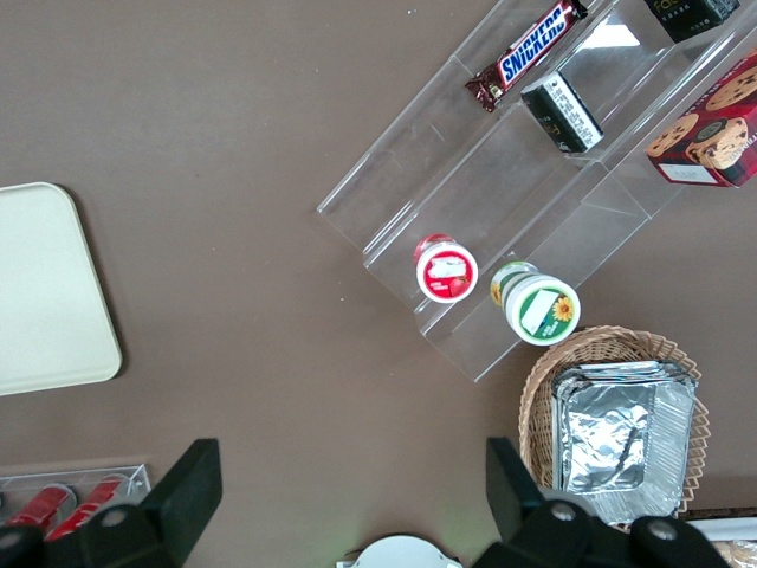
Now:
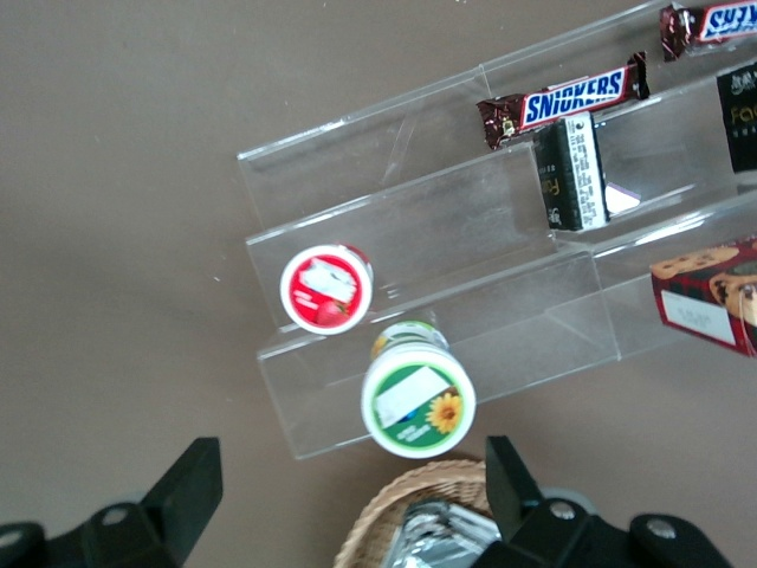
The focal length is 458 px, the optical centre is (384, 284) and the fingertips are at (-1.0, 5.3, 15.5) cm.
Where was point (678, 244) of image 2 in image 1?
[657, 123]
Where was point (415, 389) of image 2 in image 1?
[540, 306]
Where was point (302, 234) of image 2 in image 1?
[398, 242]
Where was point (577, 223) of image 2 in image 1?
[582, 146]
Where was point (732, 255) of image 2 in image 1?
[695, 121]
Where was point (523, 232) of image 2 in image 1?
[544, 163]
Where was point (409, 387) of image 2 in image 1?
[536, 306]
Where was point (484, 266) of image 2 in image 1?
[530, 201]
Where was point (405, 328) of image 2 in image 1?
[506, 271]
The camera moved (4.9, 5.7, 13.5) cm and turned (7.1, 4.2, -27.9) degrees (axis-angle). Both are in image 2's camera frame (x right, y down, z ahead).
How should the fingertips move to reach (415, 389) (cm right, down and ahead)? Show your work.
In image 1: (540, 306)
Lens distortion: small
Corrected for the turn = (540, 306) rotated by (-7.1, -4.2, 27.9) degrees = (466, 423)
Disparity in x = 466 - 415 = 51 px
Pixels from centre = 466 - 384 = 82 px
Depth = (focal length * move right - pixels from centre * move ahead) / disparity = (458 * 4.9 - 82 * 13.5) / 51 = (2244.2 - 1107) / 51 = 1137.2 / 51 = 22.3 cm
Right of the camera = (x - centre x) * depth / focal length = (415 - 384) * 22.3 / 458 = 1.5 cm
Down from the camera = (y - centre y) * depth / focal length = (389 - 284) * 22.3 / 458 = 5.1 cm
Offset = (right, down, depth) - fingertips = (1.5, 5.1, 22.3) - (-1.0, 5.3, 15.5) = (2.5, -0.2, 6.8) cm
Would closing now pinch that exact spot? no
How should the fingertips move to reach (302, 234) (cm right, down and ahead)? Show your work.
In image 1: (398, 242)
Lens distortion: small
Corrected for the turn = (398, 242) rotated by (-7.1, -4.2, 27.9) degrees = (370, 300)
Disparity in x = 370 - 302 = 68 px
Pixels from centre = 370 - 384 = -14 px
Depth = (focal length * move right - pixels from centre * move ahead) / disparity = (458 * 4.9 - (-14) * 13.5) / 68 = (2244.2 - (-189)) / 68 = 2433.2 / 68 = 35.8 cm
Right of the camera = (x - centre x) * depth / focal length = (302 - 384) * 35.8 / 458 = -6.4 cm
Down from the camera = (y - centre y) * depth / focal length = (234 - 284) * 35.8 / 458 = -3.9 cm
Offset = (right, down, depth) - fingertips = (-6.4, -3.9, 35.8) - (-1.0, 5.3, 15.5) = (-5.4, -9.2, 20.3) cm
Would closing now pinch that exact spot? no
